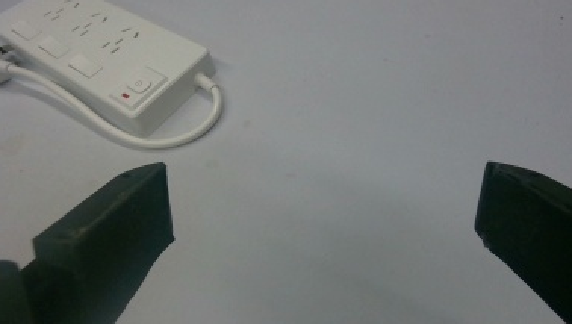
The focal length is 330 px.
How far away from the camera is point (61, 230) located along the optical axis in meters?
0.06

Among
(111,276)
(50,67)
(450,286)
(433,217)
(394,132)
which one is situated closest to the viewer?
(111,276)

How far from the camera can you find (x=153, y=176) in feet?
0.27

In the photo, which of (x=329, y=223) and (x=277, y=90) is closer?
(x=329, y=223)

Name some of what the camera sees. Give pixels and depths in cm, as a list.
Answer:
- strip [100, 47]: 27.9 cm

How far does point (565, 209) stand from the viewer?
67mm

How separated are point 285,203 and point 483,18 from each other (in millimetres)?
263

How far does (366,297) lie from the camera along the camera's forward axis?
190 millimetres

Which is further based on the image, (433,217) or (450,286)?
(433,217)

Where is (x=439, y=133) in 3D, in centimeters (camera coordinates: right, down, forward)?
(11.5, -2.1, 24.3)

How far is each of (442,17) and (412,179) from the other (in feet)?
0.60

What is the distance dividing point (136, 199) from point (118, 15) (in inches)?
11.55

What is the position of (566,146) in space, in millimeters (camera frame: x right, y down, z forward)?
(203, -11, 232)

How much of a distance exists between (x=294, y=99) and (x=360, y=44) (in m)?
0.09

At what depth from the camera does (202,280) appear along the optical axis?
20.0cm

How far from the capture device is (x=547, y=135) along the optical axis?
0.24 meters

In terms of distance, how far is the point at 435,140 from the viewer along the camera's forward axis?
24.0 centimetres

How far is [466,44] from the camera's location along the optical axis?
28.8 cm
